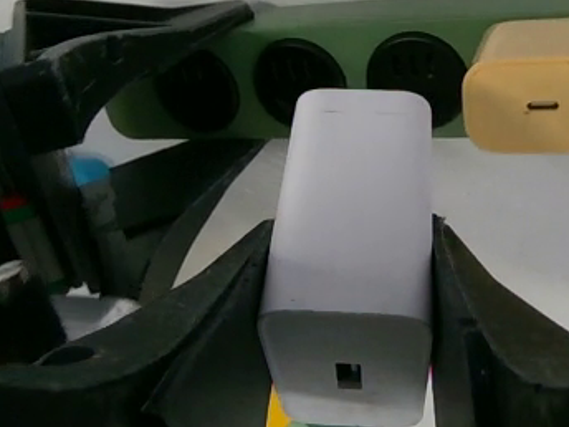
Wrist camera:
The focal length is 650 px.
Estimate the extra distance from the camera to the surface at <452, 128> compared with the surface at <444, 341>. around 12.6 cm
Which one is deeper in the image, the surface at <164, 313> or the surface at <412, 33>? the surface at <412, 33>
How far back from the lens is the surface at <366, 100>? around 14.1 cm
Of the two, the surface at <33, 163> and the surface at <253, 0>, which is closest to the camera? the surface at <33, 163>
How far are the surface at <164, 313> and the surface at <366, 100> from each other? around 6.9 cm
